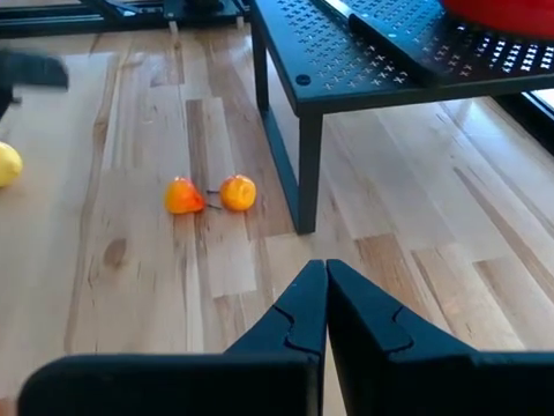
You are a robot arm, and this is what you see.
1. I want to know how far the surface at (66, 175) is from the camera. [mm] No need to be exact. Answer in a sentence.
I'd estimate 378 mm.
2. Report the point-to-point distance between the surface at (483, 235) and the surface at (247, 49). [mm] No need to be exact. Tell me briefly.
Estimated: 422 mm.
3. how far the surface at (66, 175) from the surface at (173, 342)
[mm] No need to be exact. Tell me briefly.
Around 218 mm, point to point.
